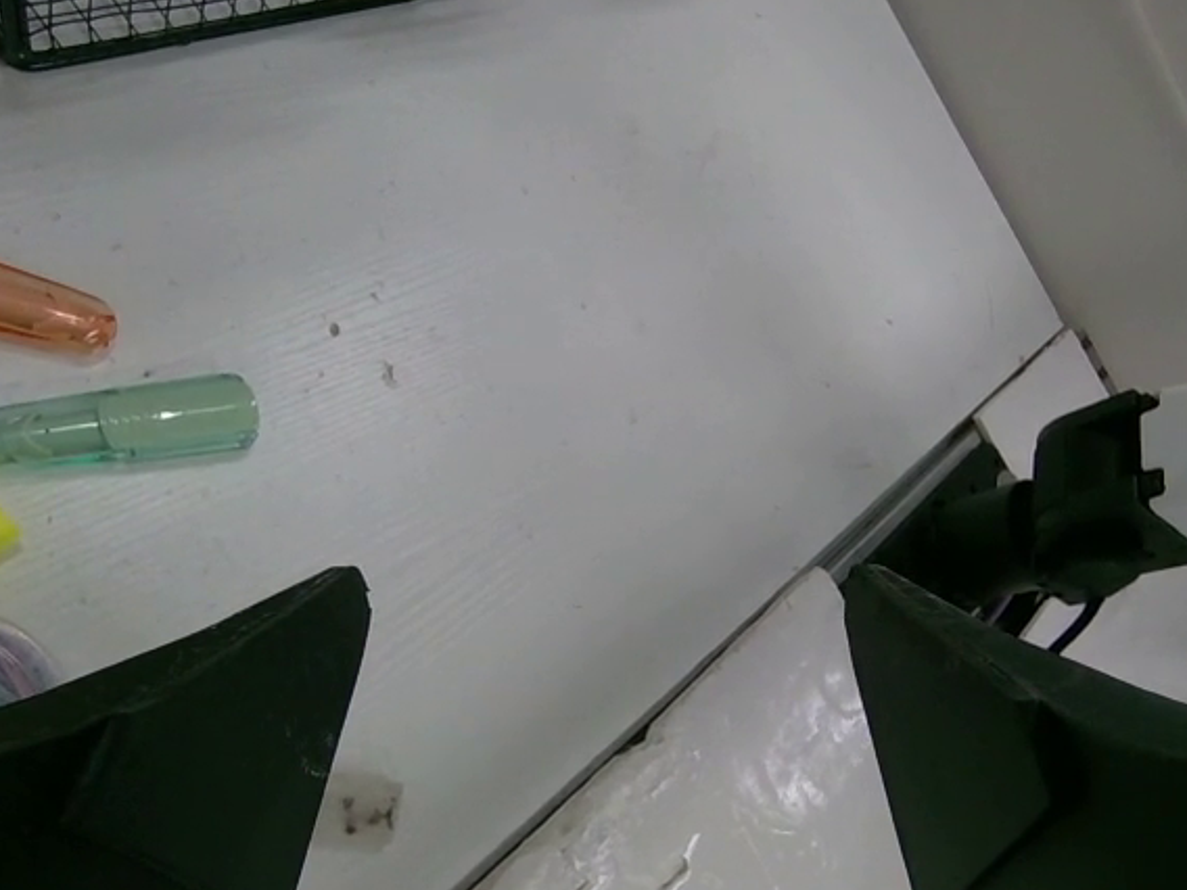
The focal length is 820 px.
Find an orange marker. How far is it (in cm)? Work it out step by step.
Location: (9, 303)
Opposite edges: (25, 338), (39, 279)
Size in the image = √((39 - 25)² + (338 - 279)²) = 61 px
Actual size ≈ 2.0 cm
Distance = focal length × actual size / size in the image = 820 × 2.0 / 61 = 26.9 cm
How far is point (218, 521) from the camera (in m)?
0.286
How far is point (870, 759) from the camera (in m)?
0.423
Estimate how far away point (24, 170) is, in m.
0.281
